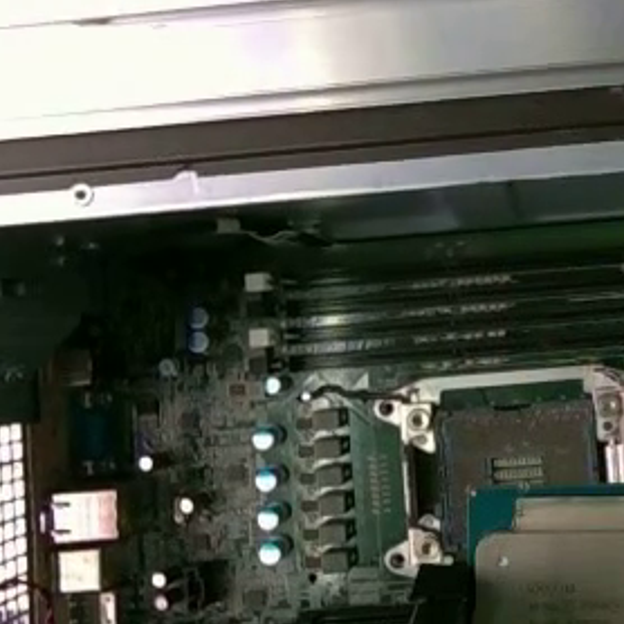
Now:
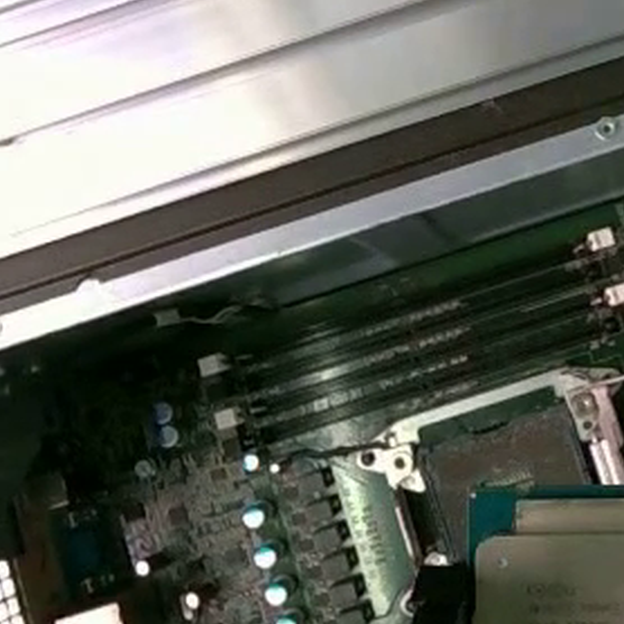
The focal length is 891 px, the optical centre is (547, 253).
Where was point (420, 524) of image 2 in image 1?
[423, 483]
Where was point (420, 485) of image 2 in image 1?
[431, 446]
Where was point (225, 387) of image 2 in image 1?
[264, 306]
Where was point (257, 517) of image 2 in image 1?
[266, 440]
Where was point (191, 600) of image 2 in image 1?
[185, 505]
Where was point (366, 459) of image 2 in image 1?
[385, 408]
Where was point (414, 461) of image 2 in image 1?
[430, 421]
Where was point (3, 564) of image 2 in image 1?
[17, 427]
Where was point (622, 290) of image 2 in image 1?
out of view
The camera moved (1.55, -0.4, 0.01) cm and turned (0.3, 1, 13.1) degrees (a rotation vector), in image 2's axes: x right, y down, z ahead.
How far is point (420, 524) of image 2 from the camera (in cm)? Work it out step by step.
Match in image 1: (423, 483)
Lens distortion: small
Corrected for the turn = (423, 483) rotated by (-0.3, -1, -13.1) degrees = (463, 512)
Shift in x = 463 - 420 = 43 px
Pixels from centre = 463 - 547 = -84 px
Depth = (focal length × move right - pixels from centre × move ahead) / shift = (891 × 1.55 - (-84) × 0.01) / 43 = (1381.05 - (-0.84)) / 43 = 1381.89 / 43 = 32.1 cm
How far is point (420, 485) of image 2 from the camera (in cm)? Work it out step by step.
Match in image 1: (431, 446)
Lens distortion: small
Corrected for the turn = (431, 446) rotated by (-0.3, -1, -13.1) degrees = (463, 474)
Shift in x = 463 - 420 = 43 px
Pixels from centre = 463 - 547 = -84 px
Depth = (focal length × move right - pixels from centre × move ahead) / shift = (891 × 1.55 - (-84) × 0.01) / 43 = (1381.05 - (-0.84)) / 43 = 1381.89 / 43 = 32.1 cm
